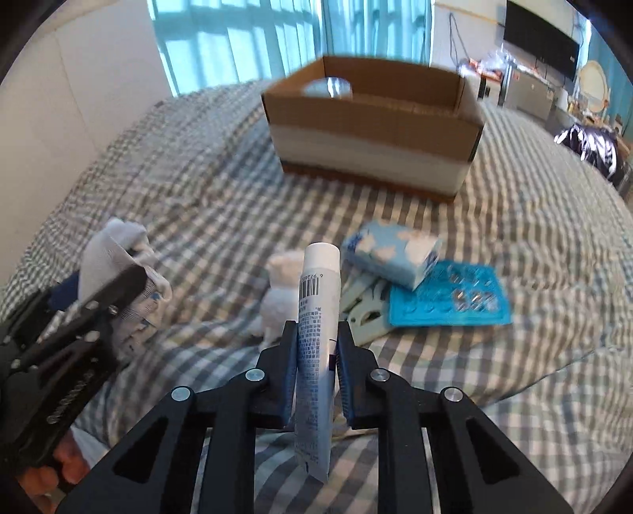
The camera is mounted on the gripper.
Camera distance of the blue blister card located at (447, 296)? Measure in millimeters. Just the number. -> 159
How far is the pale blue tissue pack located at (392, 253) located from the blue blister card located at (447, 296)? Measure in millimeters. Just the number. -> 54
How distant is the white tube located at (317, 316) from the point at (446, 137)? Measure in millimeters. Just the number. -> 186
Where along the depth axis is the white tube located at (317, 316), counting from the camera? Measure in millimeters. Just the number. -> 103
Work out whether the pale blue tissue pack located at (392, 253) or the point at (205, 292) is the more distant one. -> point at (205, 292)
Depth of the point at (378, 189) from the viewer? Measure in millimeters. Just the number. -> 257
